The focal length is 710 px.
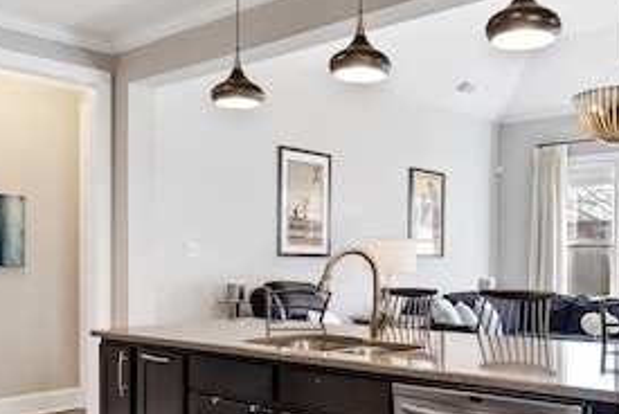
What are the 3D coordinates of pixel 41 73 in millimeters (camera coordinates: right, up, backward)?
(-1665, 819, -4833)

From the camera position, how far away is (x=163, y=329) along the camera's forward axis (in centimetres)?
334

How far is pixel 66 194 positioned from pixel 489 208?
4.96 m

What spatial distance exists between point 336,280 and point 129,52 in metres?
2.79

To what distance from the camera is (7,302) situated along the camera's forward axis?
5790 millimetres

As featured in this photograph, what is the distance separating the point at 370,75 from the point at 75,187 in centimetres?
396

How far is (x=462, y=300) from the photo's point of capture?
7.10 meters

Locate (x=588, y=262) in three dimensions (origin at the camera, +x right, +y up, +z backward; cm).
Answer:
(328, -65, -807)

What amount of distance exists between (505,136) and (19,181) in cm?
561

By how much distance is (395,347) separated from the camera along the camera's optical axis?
103 inches

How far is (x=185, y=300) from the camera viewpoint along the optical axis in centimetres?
556

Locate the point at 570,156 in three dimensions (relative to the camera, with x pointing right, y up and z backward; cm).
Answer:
(308, 59, -823)

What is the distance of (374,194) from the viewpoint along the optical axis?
717cm

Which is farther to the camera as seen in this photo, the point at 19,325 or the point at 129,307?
the point at 19,325

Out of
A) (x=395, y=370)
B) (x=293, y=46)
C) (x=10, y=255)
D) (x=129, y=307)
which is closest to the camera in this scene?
(x=395, y=370)

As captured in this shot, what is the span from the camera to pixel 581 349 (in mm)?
2410

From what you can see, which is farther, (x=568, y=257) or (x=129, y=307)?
(x=568, y=257)

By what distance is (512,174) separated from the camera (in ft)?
28.7

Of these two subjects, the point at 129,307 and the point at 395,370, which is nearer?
the point at 395,370

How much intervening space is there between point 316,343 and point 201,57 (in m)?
2.21

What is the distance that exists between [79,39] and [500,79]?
4.64 meters

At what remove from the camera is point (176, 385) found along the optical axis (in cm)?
289

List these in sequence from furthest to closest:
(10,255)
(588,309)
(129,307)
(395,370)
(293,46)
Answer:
(588,309), (10,255), (129,307), (293,46), (395,370)
